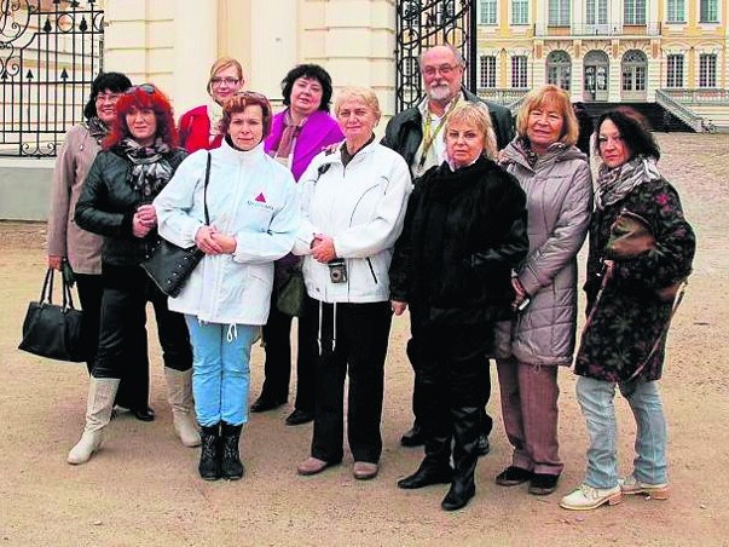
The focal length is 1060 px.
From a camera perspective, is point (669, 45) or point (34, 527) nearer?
point (34, 527)

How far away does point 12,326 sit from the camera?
8324 millimetres

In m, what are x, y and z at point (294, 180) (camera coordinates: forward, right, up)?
(5.22, -0.35, 0.46)

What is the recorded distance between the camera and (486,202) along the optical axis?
15.2ft

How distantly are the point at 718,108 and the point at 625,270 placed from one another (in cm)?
6075

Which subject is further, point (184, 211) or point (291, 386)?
point (291, 386)

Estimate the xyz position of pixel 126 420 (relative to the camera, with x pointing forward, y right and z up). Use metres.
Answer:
(6.04, -1.36, -0.84)

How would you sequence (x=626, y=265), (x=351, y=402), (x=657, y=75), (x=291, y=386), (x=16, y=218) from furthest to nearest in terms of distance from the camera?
(x=657, y=75) → (x=16, y=218) → (x=291, y=386) → (x=351, y=402) → (x=626, y=265)

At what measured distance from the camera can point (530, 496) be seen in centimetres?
484

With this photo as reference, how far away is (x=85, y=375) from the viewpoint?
6.94 m

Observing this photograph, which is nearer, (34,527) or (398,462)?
(34,527)

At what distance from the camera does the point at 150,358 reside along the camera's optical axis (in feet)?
24.4

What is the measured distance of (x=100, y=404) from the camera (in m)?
5.41

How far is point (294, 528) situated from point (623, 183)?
202 centimetres

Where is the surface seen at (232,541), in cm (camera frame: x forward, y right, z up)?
(433, -54, -109)

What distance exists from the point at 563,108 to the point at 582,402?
4.31 feet

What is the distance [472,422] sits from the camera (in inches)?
189

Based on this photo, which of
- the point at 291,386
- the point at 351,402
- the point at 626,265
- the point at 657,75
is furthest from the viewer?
the point at 657,75

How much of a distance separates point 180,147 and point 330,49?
22.9 ft

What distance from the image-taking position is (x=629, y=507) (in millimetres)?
4679

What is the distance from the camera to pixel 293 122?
19.3 ft

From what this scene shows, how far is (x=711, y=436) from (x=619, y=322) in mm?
1553

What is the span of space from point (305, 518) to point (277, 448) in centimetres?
100
